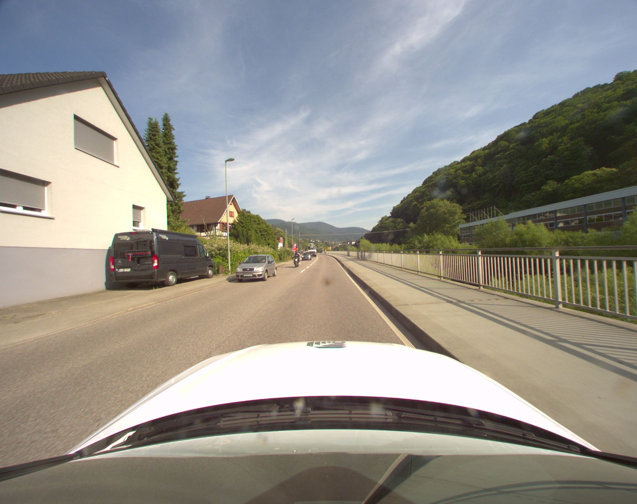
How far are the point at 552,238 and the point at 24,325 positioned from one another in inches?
2009

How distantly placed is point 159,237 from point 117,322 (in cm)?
560

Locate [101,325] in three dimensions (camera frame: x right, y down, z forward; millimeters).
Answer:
(-4952, 1643, 5322)

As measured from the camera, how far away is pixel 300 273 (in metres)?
16.7

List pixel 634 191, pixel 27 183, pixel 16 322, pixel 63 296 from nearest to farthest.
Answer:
pixel 16 322
pixel 27 183
pixel 63 296
pixel 634 191

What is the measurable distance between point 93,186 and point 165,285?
4882 millimetres

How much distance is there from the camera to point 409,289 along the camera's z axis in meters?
7.73

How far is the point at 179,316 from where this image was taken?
5.87 meters

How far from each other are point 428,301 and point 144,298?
29.3ft

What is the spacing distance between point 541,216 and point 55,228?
83.6 metres

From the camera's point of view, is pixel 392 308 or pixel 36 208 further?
pixel 36 208

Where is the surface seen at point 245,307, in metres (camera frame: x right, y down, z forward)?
(-2.18, 1.57, 6.66)

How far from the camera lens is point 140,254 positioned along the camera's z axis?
31.7 ft

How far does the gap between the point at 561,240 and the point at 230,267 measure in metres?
44.5

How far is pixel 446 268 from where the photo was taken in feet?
29.8

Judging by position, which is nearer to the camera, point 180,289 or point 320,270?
point 180,289

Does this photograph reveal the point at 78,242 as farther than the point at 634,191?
No

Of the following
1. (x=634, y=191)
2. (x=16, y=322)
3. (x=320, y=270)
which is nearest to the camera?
(x=16, y=322)

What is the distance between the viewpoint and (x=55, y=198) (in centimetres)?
844

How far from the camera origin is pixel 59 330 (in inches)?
193

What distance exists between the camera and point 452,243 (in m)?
61.4

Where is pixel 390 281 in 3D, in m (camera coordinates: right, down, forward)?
(2.81, 1.25, 9.85)

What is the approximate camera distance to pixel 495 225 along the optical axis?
42.2 meters
